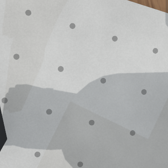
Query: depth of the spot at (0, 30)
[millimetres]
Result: The depth is 113 mm.
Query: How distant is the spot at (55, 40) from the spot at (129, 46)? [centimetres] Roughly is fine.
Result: 4 cm or so.
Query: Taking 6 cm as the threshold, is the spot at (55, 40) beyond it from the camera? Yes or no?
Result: Yes
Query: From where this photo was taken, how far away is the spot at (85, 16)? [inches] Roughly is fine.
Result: Estimated at 5 in.
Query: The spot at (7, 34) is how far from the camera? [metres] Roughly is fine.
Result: Its depth is about 0.11 m.
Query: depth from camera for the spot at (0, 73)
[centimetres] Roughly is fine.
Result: 11 cm from the camera.
